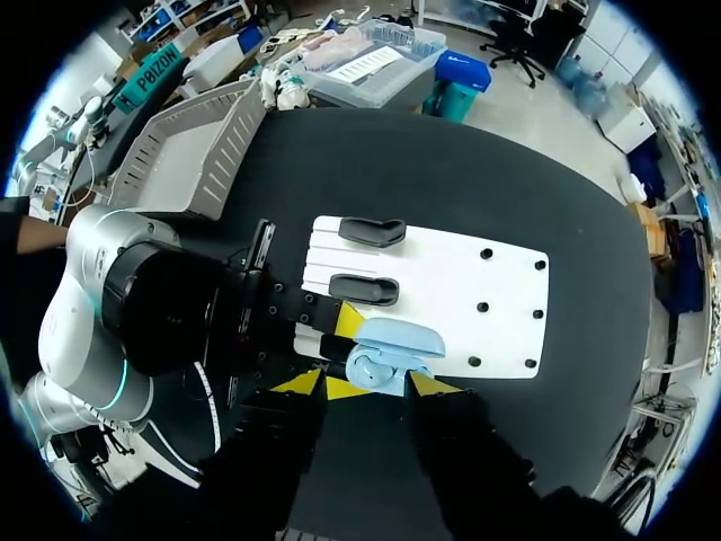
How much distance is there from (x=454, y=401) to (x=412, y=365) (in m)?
0.04

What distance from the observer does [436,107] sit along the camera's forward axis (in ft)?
3.30

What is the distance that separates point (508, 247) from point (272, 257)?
11.31 inches

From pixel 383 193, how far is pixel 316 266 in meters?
0.12

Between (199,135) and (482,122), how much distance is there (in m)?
1.50

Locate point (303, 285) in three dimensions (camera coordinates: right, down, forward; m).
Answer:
(-0.069, 0.003, 0.259)

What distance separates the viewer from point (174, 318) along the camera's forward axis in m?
0.09

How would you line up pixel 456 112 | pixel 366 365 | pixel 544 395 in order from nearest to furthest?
pixel 366 365 < pixel 544 395 < pixel 456 112

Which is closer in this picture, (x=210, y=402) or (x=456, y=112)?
(x=210, y=402)

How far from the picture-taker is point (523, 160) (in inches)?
10.48

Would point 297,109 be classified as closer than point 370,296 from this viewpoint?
No

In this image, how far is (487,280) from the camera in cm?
24.4

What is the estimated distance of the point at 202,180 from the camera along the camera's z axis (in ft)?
0.73

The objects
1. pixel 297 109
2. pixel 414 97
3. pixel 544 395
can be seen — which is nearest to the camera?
pixel 544 395

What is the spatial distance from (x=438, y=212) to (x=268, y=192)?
0.731ft

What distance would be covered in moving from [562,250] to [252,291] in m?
0.37

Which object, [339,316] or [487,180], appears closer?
[339,316]

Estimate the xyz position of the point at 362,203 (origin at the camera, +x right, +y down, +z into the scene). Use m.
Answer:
(-0.004, -0.095, 0.273)

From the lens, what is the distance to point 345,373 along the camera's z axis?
13.8cm

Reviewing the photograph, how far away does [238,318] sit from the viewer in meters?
0.14

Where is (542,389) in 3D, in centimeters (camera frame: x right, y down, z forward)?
(23.4, 14.1, 22.6)

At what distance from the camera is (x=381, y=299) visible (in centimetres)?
22.4

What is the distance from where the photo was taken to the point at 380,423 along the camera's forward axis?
0.791ft
